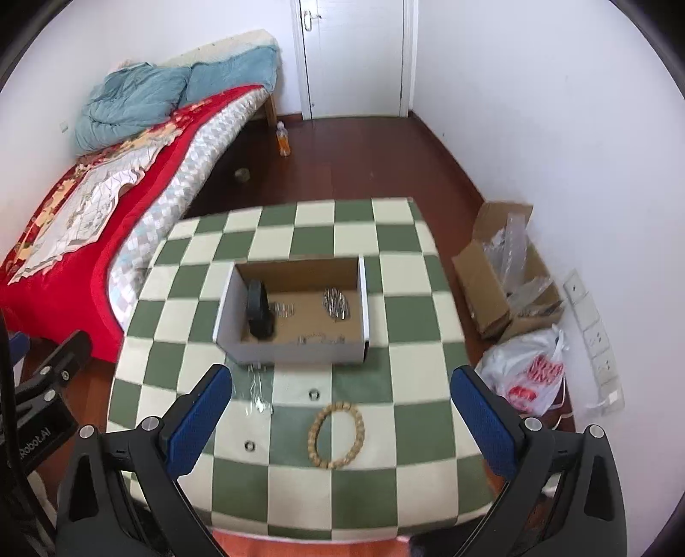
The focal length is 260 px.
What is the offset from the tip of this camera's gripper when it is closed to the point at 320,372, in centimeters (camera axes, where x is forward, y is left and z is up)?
(19.7, 2.6, -6.6)

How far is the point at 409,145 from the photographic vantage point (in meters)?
1.586

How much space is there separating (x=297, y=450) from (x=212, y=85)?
2.147 metres

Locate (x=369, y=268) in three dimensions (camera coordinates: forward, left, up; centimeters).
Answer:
(41.8, -4.6, 3.7)

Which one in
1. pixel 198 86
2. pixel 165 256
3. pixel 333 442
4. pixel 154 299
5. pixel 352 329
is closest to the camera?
pixel 333 442

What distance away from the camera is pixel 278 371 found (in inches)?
12.91

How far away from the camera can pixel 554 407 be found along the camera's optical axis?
23.12 inches

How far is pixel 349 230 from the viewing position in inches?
18.37

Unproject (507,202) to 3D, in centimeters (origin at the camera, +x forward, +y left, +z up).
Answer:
(70.0, -54.2, 28.8)

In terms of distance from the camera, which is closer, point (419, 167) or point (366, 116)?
point (419, 167)

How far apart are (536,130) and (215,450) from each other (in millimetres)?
1192

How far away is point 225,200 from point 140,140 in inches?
27.54

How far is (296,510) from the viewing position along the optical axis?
0.737ft

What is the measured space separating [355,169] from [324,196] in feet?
1.016

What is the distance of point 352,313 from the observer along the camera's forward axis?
14.61 inches

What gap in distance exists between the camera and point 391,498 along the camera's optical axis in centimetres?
23.0

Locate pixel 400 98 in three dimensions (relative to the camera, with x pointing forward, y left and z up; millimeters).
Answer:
(1800, -523, 1669)

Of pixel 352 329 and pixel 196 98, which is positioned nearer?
pixel 352 329

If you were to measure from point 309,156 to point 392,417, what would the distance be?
1.613 m

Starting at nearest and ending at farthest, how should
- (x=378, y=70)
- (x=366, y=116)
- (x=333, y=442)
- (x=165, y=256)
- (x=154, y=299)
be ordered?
(x=333, y=442) < (x=154, y=299) < (x=165, y=256) < (x=378, y=70) < (x=366, y=116)

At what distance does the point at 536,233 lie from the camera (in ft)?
2.448

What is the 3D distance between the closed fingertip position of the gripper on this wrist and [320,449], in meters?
0.206

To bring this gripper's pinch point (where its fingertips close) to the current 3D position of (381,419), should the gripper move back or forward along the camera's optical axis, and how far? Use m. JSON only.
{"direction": "forward", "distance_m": 0.159}

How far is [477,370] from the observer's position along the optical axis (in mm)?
712

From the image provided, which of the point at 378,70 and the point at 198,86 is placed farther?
the point at 378,70

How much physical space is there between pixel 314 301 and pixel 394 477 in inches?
10.39

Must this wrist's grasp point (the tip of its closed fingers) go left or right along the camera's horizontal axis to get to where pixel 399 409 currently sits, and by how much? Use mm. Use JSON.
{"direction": "right", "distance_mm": 70}
